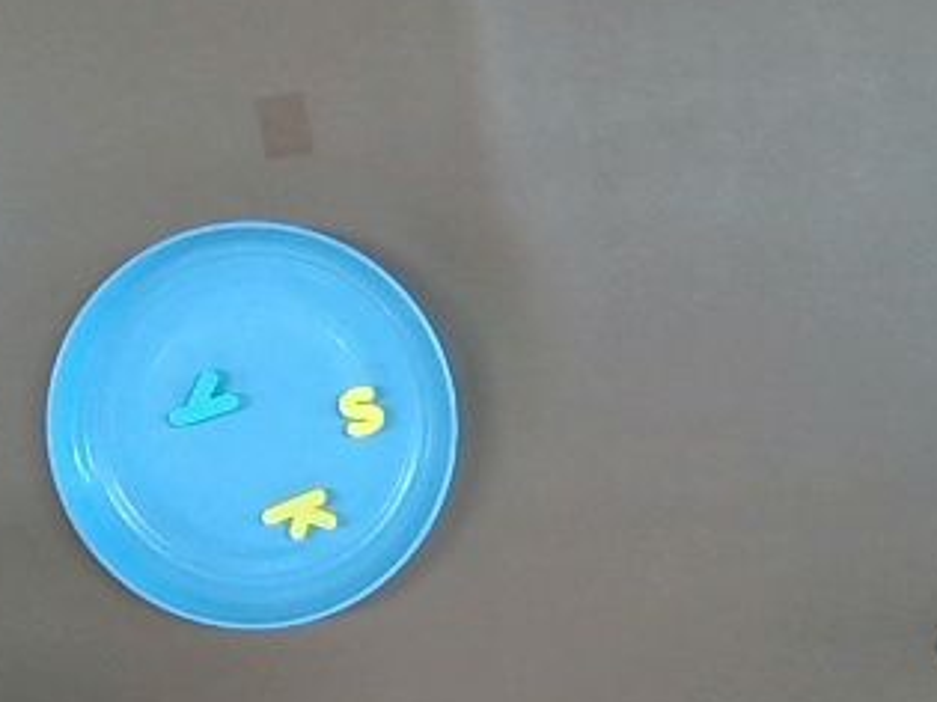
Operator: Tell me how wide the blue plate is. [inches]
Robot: 7.9
